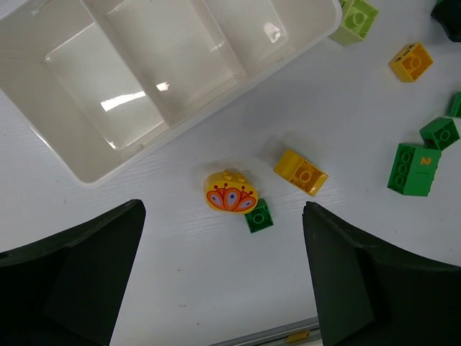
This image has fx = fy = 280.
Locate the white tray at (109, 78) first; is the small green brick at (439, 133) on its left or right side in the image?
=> right
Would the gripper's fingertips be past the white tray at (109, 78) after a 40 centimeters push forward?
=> yes
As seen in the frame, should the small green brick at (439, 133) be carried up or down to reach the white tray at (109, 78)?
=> up
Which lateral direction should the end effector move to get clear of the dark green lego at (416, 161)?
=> left
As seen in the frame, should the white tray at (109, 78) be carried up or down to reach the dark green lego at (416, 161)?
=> down
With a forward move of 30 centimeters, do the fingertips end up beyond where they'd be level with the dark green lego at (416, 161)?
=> yes
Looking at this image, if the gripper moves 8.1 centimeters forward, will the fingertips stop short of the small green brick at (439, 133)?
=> yes
